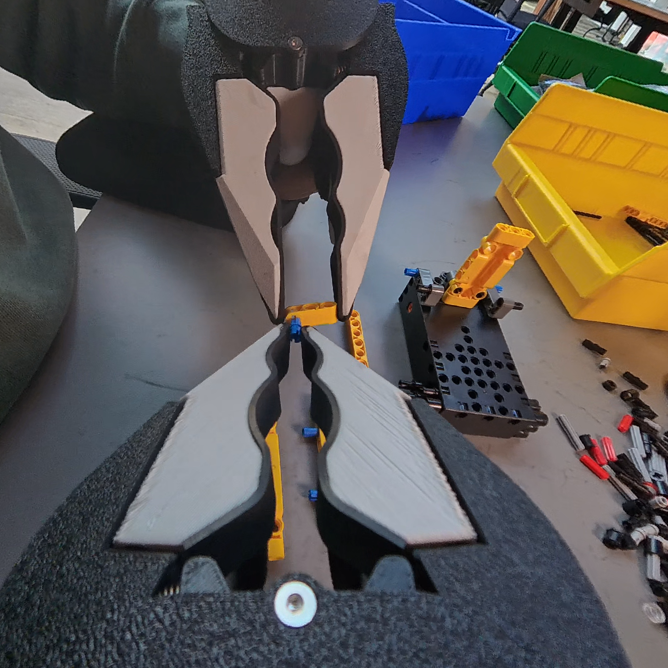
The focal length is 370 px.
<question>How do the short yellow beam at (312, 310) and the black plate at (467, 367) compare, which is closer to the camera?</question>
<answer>The short yellow beam.</answer>
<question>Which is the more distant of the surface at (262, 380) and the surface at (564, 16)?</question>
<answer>The surface at (564, 16).</answer>
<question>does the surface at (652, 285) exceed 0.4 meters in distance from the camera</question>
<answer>Nope.</answer>
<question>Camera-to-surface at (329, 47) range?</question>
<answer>0.166 meters.</answer>
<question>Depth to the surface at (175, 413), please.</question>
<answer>0.087 meters.</answer>
